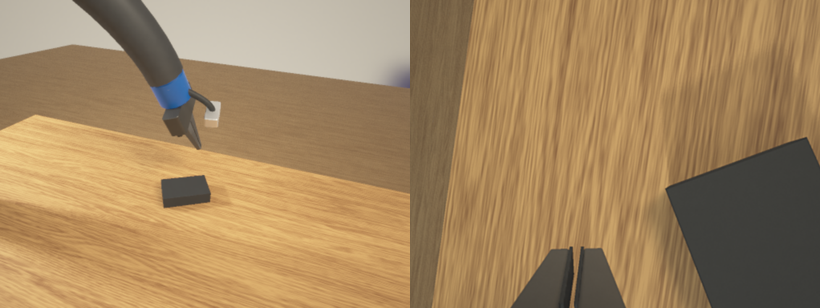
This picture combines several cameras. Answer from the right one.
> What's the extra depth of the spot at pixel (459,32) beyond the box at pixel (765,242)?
93.8 centimeters
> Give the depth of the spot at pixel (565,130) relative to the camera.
21.8 centimeters
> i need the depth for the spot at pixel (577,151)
21.6 centimeters
